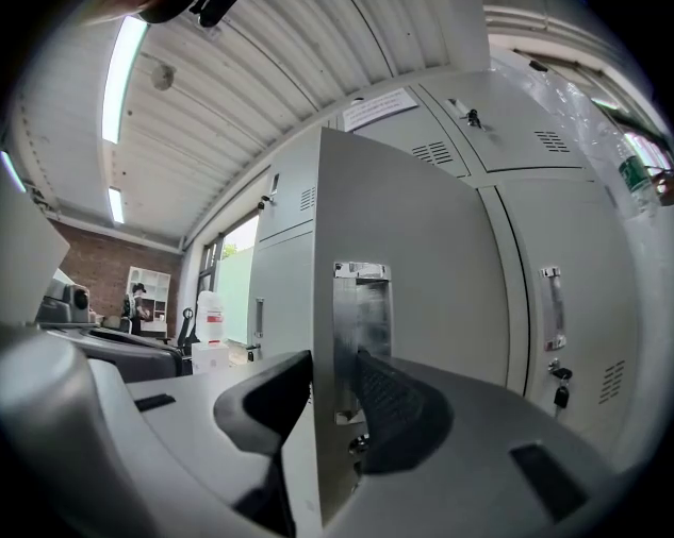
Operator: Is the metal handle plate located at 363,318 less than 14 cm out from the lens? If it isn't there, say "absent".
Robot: Yes.
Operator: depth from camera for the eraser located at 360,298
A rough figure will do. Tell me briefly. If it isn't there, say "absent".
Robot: absent
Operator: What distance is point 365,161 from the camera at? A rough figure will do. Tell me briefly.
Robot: 13 cm.
